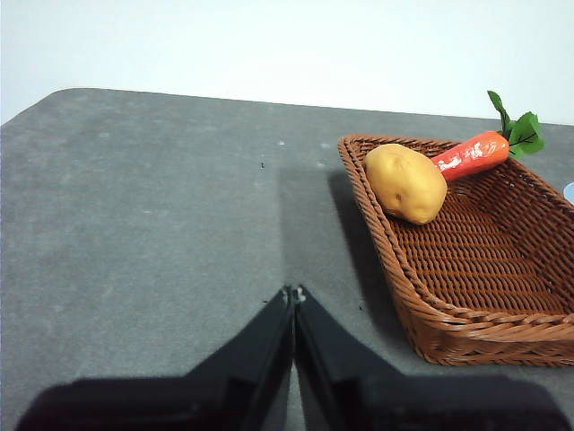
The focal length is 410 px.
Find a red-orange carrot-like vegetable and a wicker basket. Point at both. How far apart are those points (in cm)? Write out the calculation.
Red-orange carrot-like vegetable: pixel (470, 153), depth ≈ 43.5 cm
Wicker basket: pixel (502, 260), depth ≈ 37.1 cm
Gap across the image ≈ 10.7 cm
Depth gap = 43.5 - 37.1 = 6.4 cm
Straight-line distance = √(gap across the image² + depth gap²) = √(10.7² + 6.4²) = 12.5 cm
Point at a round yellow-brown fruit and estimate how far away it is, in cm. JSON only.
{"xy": [405, 182], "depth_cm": 37.5}
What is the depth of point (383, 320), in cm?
30.5
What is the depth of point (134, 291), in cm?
30.2
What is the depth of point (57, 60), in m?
0.663
